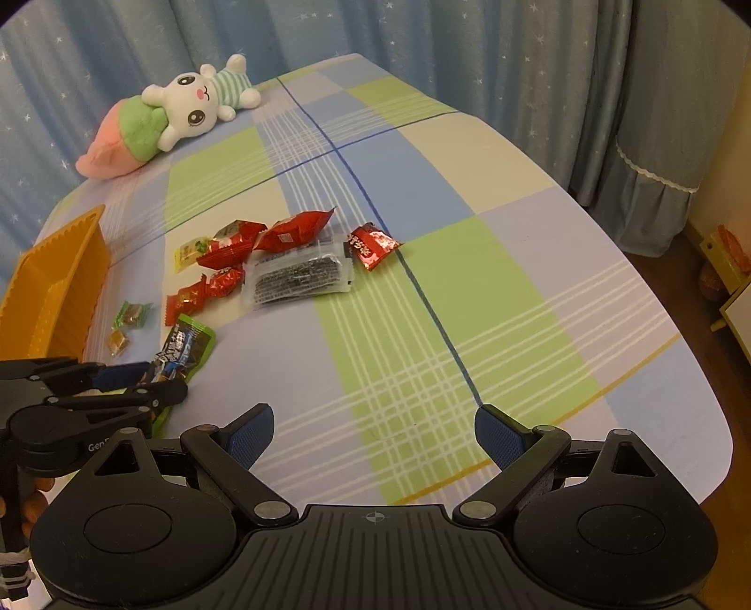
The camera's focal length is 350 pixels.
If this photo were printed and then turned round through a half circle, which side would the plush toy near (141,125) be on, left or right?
Right
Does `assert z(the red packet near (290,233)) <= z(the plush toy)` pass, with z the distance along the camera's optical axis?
Yes
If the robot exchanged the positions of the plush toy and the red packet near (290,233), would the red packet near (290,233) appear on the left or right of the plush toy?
Left
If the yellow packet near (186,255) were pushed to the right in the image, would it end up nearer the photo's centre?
Yes
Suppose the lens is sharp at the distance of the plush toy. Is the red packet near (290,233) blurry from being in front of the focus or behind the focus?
In front of the focus
